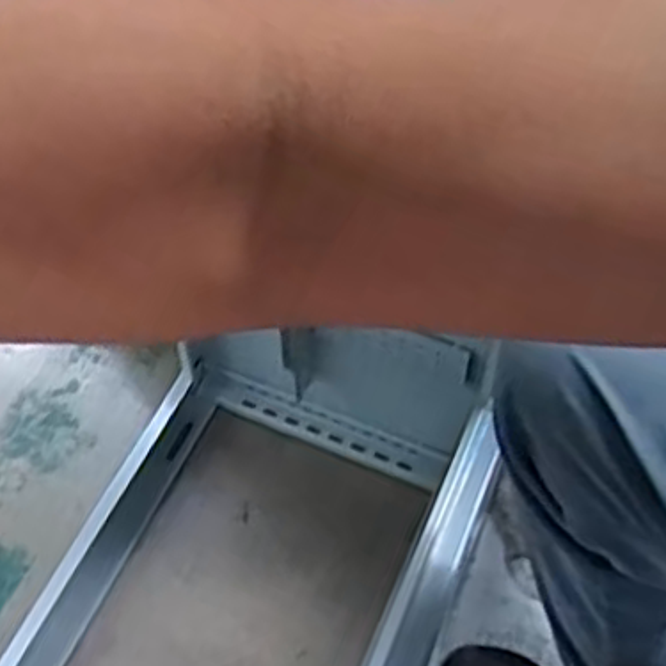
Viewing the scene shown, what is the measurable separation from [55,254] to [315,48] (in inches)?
2.95

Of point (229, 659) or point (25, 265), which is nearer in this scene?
point (25, 265)

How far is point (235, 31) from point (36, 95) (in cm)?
4.7

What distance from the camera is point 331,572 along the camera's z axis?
1.168m

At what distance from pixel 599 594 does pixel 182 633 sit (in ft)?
1.627

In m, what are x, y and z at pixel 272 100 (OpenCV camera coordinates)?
(-0.013, -0.051, 0.217)

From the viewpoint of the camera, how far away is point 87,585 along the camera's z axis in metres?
1.086

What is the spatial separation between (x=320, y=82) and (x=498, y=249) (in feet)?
0.175

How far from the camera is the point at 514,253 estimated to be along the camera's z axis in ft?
0.729

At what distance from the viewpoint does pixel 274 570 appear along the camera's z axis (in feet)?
3.805

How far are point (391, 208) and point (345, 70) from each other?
0.032m

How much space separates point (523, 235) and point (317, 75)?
5.6 centimetres

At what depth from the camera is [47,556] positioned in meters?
1.153

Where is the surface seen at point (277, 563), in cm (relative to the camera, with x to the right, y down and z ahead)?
(-6.5, 25.9, 116.4)

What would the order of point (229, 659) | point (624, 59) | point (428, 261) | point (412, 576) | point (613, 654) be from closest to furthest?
point (624, 59) → point (428, 261) → point (613, 654) → point (412, 576) → point (229, 659)

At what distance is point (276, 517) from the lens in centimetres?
118.4

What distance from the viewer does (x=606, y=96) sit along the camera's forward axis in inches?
8.15

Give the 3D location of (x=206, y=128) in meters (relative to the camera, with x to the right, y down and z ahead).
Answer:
(-0.028, -0.045, 0.216)

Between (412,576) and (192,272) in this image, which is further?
(412,576)

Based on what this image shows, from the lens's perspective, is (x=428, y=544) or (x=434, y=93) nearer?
(x=434, y=93)

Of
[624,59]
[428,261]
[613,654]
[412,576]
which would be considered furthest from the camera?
[412,576]

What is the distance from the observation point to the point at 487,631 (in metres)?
1.107

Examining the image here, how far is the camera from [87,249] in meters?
0.225
